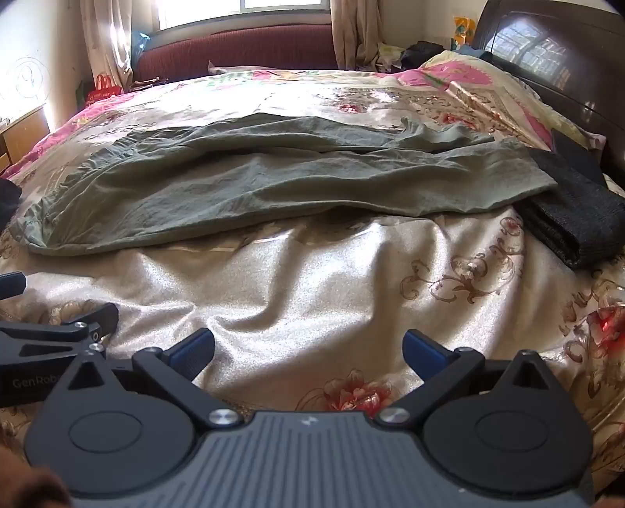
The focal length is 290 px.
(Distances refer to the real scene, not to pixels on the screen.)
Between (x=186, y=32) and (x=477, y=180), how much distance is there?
2462 millimetres

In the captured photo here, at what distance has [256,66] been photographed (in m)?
1.741

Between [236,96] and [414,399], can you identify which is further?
[236,96]

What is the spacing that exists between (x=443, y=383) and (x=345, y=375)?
0.100 m

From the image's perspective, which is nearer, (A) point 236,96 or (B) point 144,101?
(A) point 236,96

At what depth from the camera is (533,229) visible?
0.278 meters

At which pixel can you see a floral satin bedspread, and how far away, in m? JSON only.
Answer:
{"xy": [331, 281], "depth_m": 0.213}

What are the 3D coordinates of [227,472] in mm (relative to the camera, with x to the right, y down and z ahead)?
(-14, 36, 40)

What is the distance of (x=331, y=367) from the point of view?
0.161 meters

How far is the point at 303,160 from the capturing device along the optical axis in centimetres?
35.9

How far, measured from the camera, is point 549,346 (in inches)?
6.78

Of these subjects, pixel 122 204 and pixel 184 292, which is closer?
pixel 184 292

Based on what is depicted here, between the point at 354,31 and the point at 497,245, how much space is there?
2202mm

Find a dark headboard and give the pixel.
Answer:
(554,59)

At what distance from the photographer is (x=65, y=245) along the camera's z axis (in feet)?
0.757

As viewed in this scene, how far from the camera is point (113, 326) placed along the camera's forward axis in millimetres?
159

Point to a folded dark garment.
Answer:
[574, 211]

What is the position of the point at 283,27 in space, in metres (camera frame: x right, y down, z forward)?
(-0.175, -1.735, 1.634)

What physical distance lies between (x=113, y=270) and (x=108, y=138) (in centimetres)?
47.9

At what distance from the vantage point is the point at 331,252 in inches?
9.40
